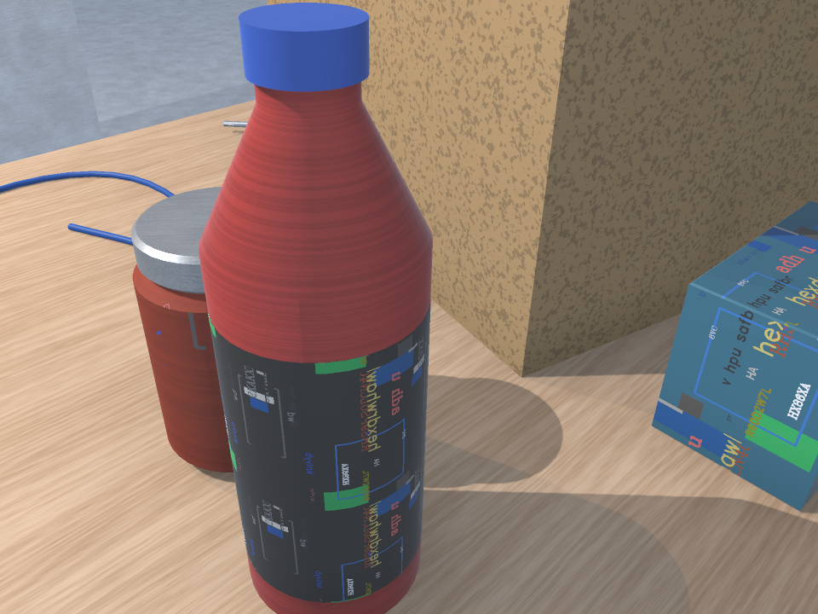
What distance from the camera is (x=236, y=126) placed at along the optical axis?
63.3cm

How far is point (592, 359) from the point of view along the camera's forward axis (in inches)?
14.88

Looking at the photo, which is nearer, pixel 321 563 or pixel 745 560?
pixel 321 563

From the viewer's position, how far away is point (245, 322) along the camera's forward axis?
0.185m

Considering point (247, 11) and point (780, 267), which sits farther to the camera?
point (780, 267)

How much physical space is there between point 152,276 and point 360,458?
0.348 ft

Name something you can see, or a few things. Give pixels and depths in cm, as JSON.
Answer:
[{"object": "bottle", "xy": [320, 323], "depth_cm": 18.0}]

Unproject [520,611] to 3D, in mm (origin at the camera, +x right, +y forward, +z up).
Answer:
(39, 257, -106)

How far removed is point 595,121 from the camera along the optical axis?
305 mm

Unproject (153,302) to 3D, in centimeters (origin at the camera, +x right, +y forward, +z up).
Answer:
(-9.1, 26.2, 0.2)

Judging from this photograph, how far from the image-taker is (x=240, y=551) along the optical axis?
0.905 ft

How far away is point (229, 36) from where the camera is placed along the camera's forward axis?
348.2cm

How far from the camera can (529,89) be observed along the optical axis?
30.0 centimetres

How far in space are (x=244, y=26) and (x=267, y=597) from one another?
0.608 feet

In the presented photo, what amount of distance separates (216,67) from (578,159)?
3.011 metres

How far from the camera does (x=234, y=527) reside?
28.5 cm

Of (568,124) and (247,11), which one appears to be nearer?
(247,11)

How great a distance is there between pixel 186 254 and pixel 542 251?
15.5 cm
